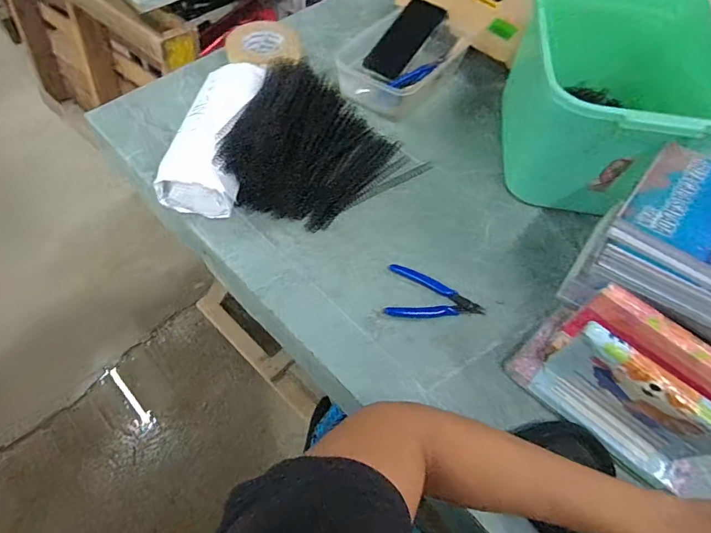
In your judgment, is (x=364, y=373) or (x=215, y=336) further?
(x=215, y=336)

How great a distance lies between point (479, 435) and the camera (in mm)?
360

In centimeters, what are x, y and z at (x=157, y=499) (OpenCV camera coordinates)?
(-56.9, 66.6, 121.9)

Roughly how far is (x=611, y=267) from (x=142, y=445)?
1314 millimetres

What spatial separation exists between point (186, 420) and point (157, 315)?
508mm

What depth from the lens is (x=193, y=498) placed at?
1230 mm

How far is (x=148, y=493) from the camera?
1220 mm

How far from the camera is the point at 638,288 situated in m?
0.48

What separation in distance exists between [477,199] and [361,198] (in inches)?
6.94

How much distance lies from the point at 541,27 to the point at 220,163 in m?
0.45

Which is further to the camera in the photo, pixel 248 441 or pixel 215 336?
pixel 215 336

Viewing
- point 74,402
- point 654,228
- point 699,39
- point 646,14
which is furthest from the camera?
point 74,402

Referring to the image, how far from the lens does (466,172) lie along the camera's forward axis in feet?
2.32

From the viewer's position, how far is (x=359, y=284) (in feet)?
1.91

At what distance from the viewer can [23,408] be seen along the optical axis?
164.8cm

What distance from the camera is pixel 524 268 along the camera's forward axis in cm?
62.0

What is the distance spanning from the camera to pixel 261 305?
1.838 ft

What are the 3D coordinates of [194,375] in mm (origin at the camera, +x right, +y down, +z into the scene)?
(-520, 352, 1383)

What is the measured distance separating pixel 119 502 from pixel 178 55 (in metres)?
1.27

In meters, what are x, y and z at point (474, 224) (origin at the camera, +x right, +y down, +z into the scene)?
(0.171, -0.061, 0.655)

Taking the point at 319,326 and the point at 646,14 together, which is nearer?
the point at 319,326

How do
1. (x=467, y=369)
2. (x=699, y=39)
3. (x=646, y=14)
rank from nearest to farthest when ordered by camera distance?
(x=467, y=369)
(x=699, y=39)
(x=646, y=14)

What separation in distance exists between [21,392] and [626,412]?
201.6cm
